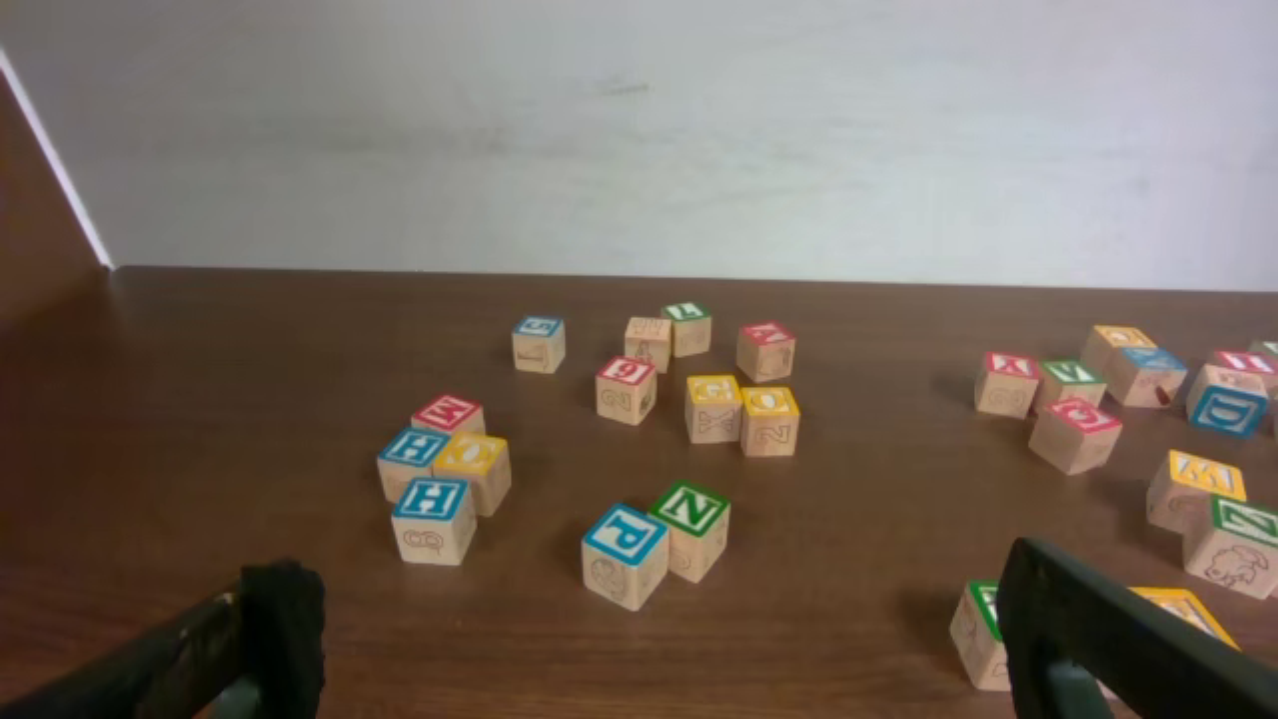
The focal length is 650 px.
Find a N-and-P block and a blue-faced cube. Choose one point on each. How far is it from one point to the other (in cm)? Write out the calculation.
N-and-P block: pixel (689, 508), depth: about 30.8 cm
Blue-faced cube: pixel (628, 540), depth: about 29.0 cm
Difference across the image: about 3.1 cm
Depth difference = 30.8 - 29.0 = 1.8 cm
Total distance = sqrt(difference across the image^2 + depth difference^2) = sqrt(3.1^2 + 1.8^2) = 3.6 cm
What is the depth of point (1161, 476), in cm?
34.2
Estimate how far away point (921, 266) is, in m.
0.61
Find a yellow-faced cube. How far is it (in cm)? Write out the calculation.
Pixel: (769, 420)
Edge pixels: (770, 388), (770, 456)
Apparent size = 456 - 388 = 68 px
True size: about 4.1 cm
Depth = focal length * true size / apparent size = 650 * 4.1 / 68 = 39.2 cm
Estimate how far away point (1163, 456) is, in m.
0.39
